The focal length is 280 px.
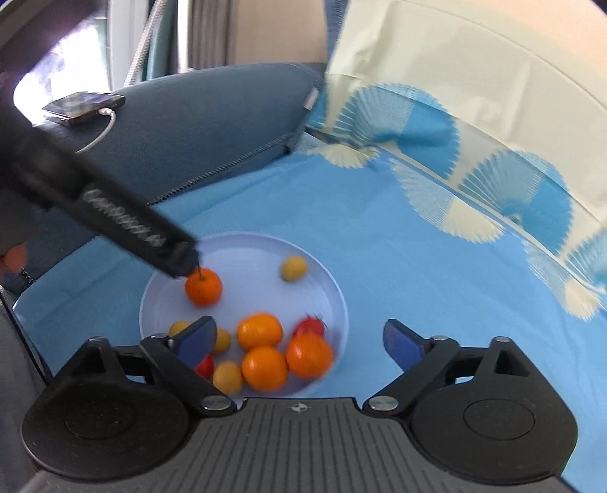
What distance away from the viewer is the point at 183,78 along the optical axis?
1.113 ft

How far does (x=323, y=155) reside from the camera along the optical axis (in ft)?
1.668

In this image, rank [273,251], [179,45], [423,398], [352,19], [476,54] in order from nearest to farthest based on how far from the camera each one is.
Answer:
[423,398] → [273,251] → [476,54] → [352,19] → [179,45]

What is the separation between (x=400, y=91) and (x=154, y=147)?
434mm

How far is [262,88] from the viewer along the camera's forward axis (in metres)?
0.419

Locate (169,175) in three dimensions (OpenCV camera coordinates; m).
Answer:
(-0.165, -0.099, 0.319)

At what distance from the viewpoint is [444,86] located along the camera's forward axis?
40.6 cm

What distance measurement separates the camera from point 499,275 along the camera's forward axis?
36.0 cm

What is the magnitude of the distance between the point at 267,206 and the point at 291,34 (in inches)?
25.61

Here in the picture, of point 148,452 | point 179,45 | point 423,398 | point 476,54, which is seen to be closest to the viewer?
point 148,452

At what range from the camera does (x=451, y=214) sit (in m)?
0.438

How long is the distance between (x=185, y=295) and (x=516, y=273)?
1.556 feet

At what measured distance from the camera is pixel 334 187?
0.442 meters

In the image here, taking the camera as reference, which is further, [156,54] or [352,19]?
[156,54]

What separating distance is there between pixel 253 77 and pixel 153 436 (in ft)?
1.676

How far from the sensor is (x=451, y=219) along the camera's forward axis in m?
0.434

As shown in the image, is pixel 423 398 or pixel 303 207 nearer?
pixel 423 398

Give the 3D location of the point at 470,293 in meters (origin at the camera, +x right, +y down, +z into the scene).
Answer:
(0.227, 0.052, 0.330)

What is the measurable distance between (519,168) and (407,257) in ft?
1.033

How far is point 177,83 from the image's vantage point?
325mm

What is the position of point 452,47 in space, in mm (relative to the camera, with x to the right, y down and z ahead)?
(279, -382, 361)

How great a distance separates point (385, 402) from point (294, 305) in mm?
224

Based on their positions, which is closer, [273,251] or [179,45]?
[273,251]
